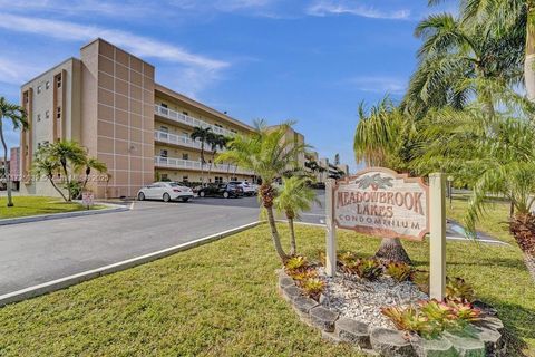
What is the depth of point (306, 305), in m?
3.601
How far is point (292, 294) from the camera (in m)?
3.926
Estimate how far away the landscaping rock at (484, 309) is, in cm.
355.0
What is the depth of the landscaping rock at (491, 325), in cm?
305.3
